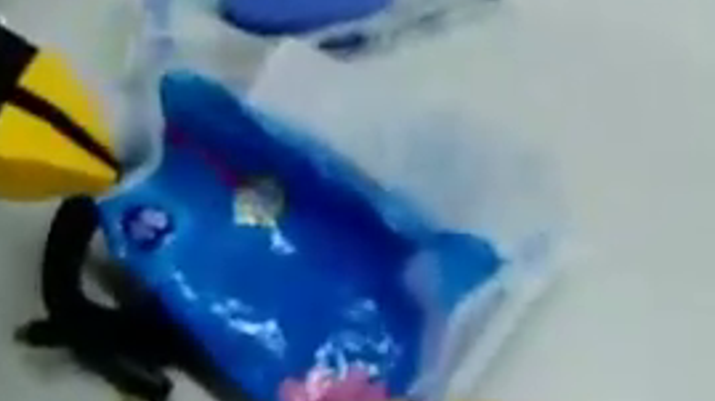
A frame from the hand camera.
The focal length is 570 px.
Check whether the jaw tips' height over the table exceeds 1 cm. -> Yes.
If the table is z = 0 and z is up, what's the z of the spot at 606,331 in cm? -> Roughly 0.0 cm.
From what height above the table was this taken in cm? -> Roughly 16.3 cm.
